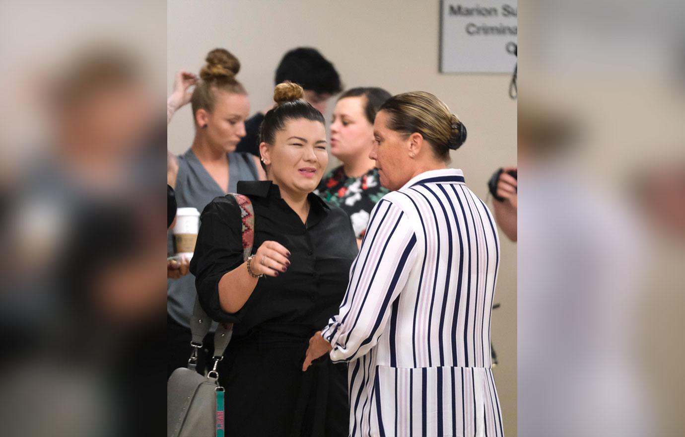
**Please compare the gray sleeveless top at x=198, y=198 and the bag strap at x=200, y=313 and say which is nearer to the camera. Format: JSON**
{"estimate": "bag strap"}

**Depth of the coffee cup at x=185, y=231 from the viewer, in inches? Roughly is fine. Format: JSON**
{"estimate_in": 127}

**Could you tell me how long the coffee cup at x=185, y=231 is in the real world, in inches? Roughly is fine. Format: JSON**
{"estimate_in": 6}

